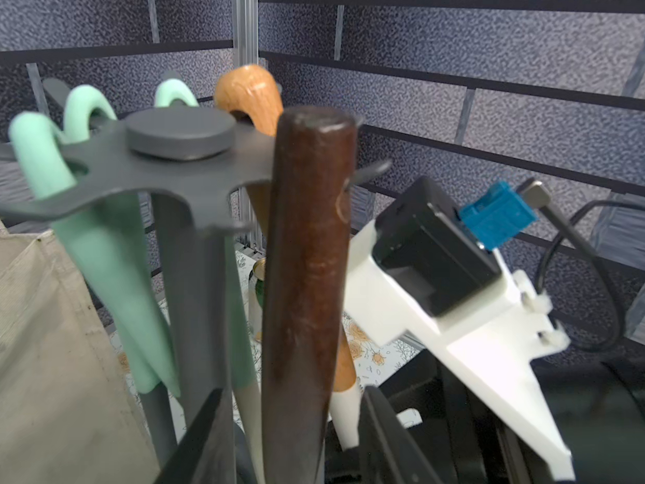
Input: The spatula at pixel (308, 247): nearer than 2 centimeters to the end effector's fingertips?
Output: no
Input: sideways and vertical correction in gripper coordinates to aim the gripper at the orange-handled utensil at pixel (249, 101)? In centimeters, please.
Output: left by 1.2 centimeters / up by 6.6 centimeters
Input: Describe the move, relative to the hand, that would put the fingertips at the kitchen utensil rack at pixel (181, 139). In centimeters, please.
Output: left by 2.4 centimeters / up by 6.5 centimeters / forward by 1.4 centimeters
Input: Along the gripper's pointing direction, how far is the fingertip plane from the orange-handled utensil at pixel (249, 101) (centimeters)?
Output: 4.7 centimeters
